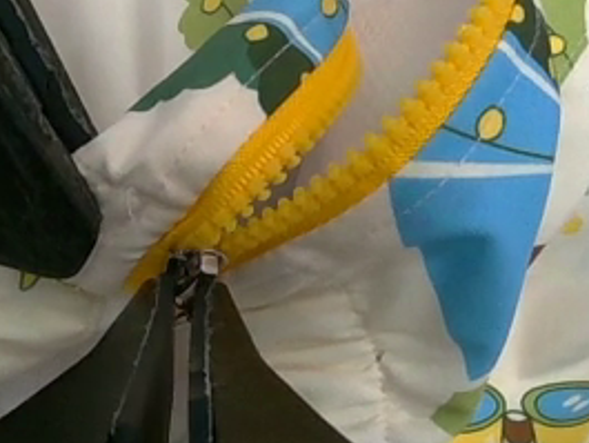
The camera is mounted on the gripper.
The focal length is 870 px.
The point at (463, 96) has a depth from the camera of 13 centimeters.
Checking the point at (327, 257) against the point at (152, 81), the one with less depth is the point at (327, 257).
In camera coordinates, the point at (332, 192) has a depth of 13 centimeters.
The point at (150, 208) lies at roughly 14 centimeters from the camera.
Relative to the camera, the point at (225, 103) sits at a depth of 13 centimeters.
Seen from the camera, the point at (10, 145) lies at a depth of 12 centimeters.
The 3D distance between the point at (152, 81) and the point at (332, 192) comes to 7 centimeters.
